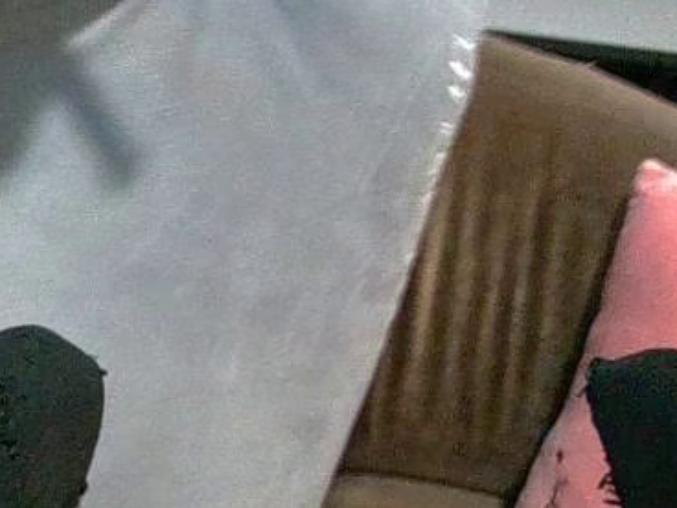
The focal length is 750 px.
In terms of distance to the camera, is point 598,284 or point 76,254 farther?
point 598,284

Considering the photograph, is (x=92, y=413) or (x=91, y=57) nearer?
(x=92, y=413)

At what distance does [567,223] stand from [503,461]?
22.1cm

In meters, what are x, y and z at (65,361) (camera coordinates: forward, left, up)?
(0.089, 0.033, -0.013)

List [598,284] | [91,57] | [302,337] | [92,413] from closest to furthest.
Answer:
[92,413] < [91,57] < [302,337] < [598,284]

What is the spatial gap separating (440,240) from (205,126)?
28.6cm

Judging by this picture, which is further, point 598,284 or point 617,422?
point 598,284

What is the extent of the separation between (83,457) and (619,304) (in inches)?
20.16

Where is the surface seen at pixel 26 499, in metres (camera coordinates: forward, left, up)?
(0.073, 0.032, -0.025)

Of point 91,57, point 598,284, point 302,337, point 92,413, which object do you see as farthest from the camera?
point 598,284

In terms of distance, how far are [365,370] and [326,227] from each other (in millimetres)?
100

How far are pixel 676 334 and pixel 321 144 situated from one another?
0.909 ft

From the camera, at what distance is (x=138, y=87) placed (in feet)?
1.197

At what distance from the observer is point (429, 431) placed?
663 mm

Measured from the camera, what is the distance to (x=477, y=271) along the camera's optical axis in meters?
0.626

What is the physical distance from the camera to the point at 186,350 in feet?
1.321

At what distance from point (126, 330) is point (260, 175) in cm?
10.8

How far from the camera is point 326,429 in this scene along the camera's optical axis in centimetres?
46.3

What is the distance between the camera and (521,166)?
0.628 meters

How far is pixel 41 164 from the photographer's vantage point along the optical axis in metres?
0.362

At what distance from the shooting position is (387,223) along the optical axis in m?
0.436

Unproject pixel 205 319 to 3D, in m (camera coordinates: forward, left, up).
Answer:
(0.405, 0.073, -0.036)

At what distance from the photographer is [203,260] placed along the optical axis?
15.65 inches
